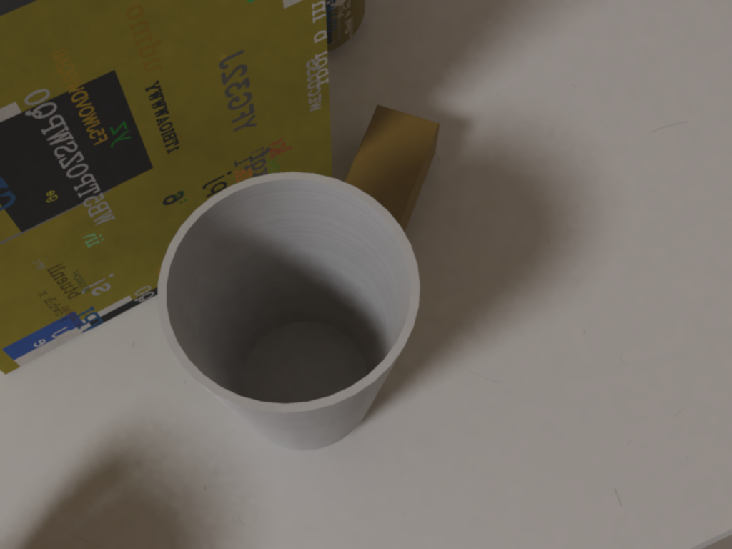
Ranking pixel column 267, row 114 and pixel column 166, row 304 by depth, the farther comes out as pixel column 267, row 114.
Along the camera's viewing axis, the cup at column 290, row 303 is 392 millimetres out.
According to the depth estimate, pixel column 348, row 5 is 449 millimetres from the camera.
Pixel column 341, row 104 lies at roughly 463 millimetres from the camera.
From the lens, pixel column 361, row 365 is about 399 millimetres away.
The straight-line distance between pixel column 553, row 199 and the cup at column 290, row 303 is 146 millimetres.
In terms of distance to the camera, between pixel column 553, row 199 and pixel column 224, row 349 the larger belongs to pixel column 553, row 199.
